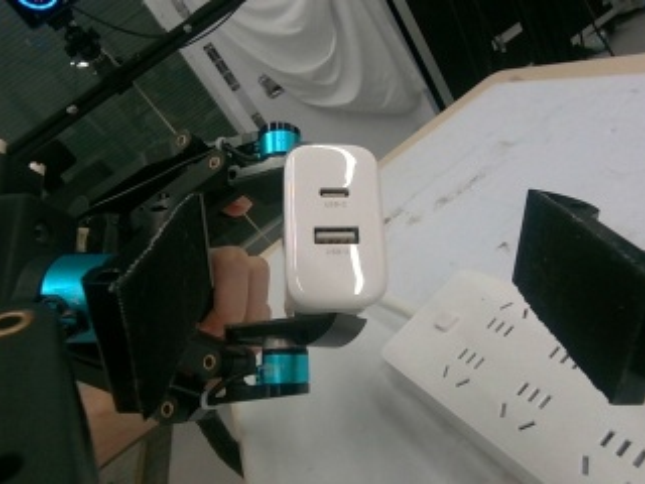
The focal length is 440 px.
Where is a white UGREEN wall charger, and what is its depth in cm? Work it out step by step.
Position in the image: (333, 196)
Edges: (331, 147), (337, 312)
Size in pixels = sqrt((337 - 331)**2 + (312 - 147)**2) = 165 px
Actual size ~ 4.6 cm
Distance = focal length * actual size / size in pixels = 440 * 4.6 / 165 = 12.3 cm
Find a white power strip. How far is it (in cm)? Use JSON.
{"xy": [474, 349], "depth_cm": 24.6}
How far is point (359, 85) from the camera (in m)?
1.805
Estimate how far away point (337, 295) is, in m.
0.112
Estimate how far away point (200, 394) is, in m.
0.145
